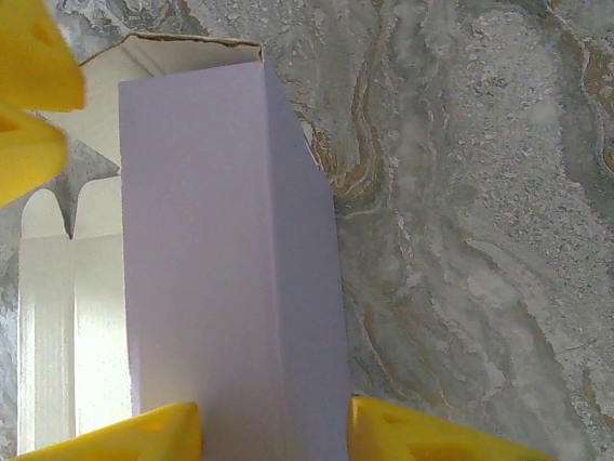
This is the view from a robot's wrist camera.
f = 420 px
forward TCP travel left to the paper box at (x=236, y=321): 11 millimeters
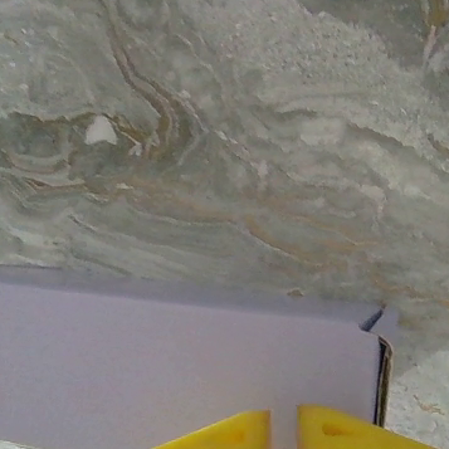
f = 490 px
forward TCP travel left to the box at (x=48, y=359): 30 millimeters
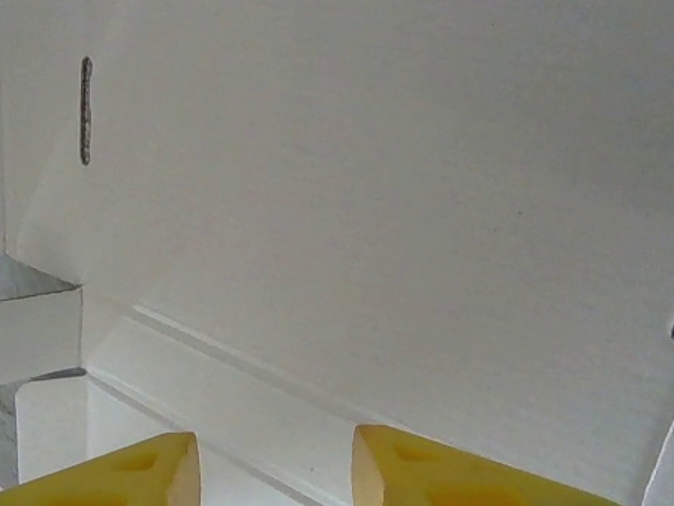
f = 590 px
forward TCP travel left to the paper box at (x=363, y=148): 85 millimeters
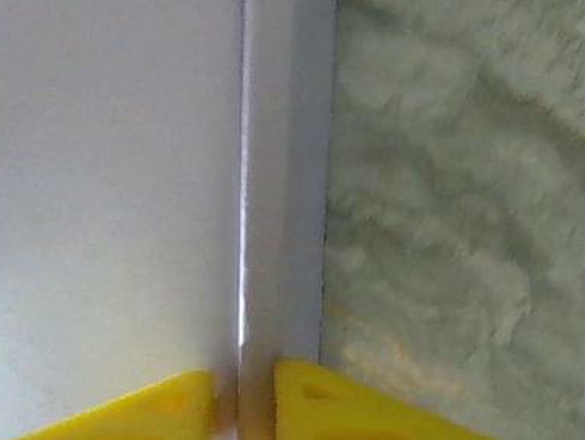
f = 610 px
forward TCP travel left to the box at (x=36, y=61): 46 millimeters
